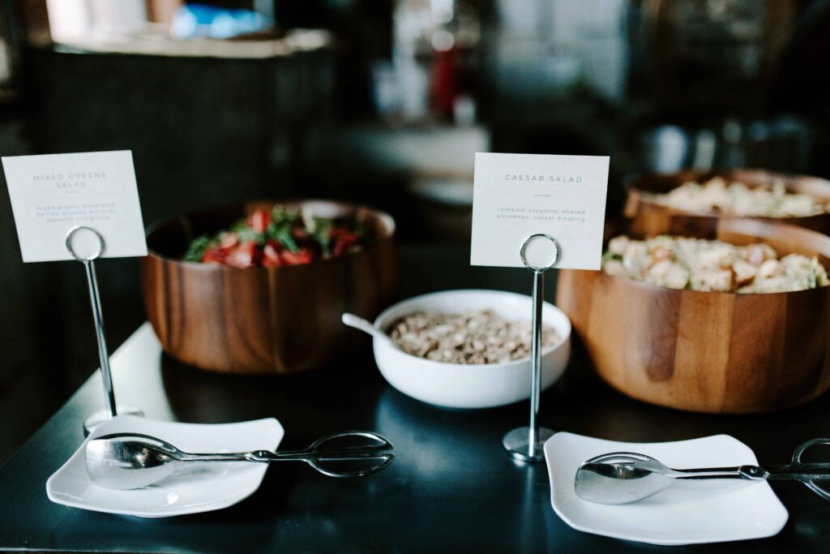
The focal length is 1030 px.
3D dist the white ceramic bowl near column 470, row 375 to the white square plate near column 672, row 503: 8 inches.
the white card with black text near column 538, row 207 width across: 4 inches.
the metal spoon near column 168, row 458 span: 10 inches.
the metal loop card holder near column 537, row 264 depth estimate: 34 inches.
length of the wooden salad bowl near column 264, row 296: 10 inches.
more distant: the white card with black text near column 538, row 207 or the wooden salad bowl near column 264, row 296: The wooden salad bowl.
viewer distance to the white square plate near column 672, row 503: 32 inches.
